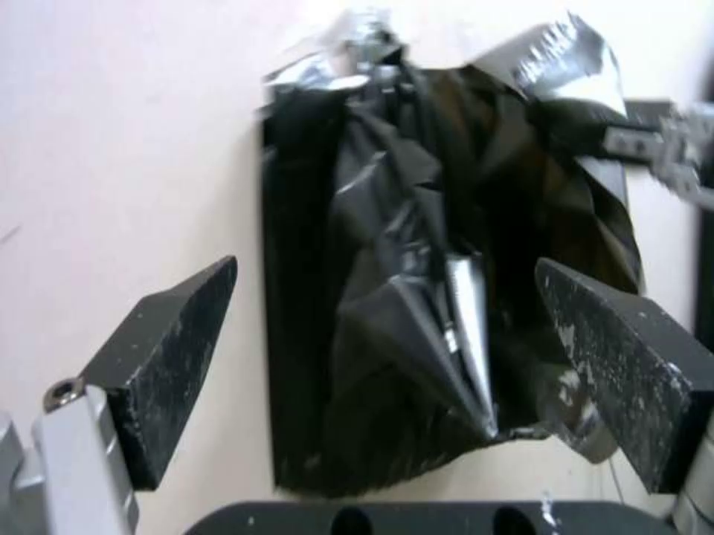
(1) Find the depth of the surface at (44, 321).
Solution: 12.9 inches
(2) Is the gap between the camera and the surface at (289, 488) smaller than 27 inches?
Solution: yes
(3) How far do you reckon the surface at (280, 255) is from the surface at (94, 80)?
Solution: 8.0 inches
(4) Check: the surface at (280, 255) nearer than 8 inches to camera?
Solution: no
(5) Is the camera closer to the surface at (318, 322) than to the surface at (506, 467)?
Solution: yes
